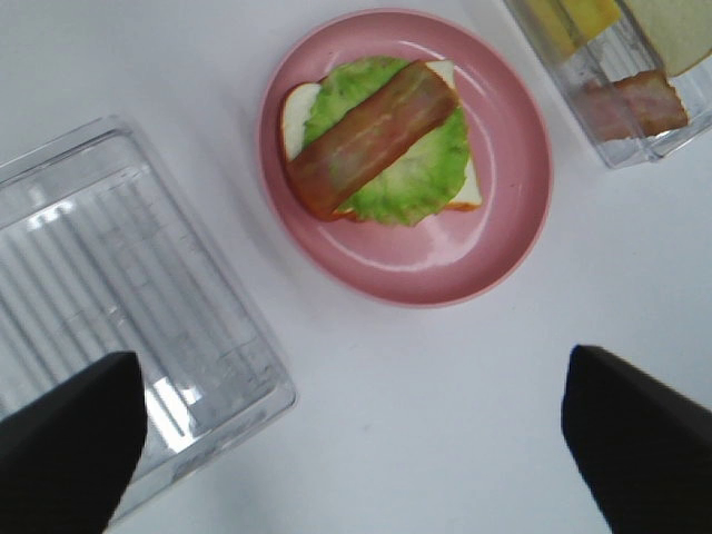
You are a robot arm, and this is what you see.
### I need the actual distance from pixel [600, 344] to pixel [429, 284], not the on-screen one.
~5.7 inches

### Who's farther from the camera here, pixel [205, 454] or pixel [702, 411]?
That would be pixel [205, 454].

### Tell me how far it is between pixel [536, 418] and pixel [205, 454].
It's about 9.0 inches.

### Depth reading at pixel [536, 418]?
About 15.6 inches.

### Which object lies further away from the lens, pixel [278, 399] or pixel [600, 344]?
Pixel [600, 344] is more distant.

### At what distance from the camera does pixel [672, 111] appear?
It's 13.8 inches away.

